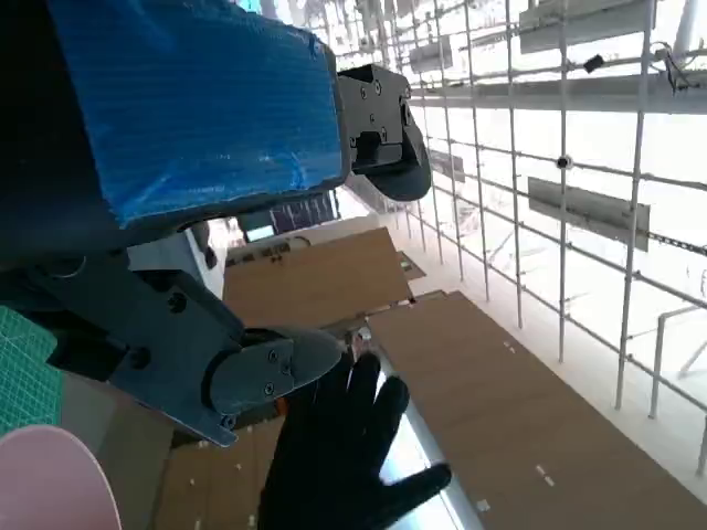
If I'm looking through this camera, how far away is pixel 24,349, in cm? The estimated depth of pixel 24,349 from the camera is 44.0 cm.
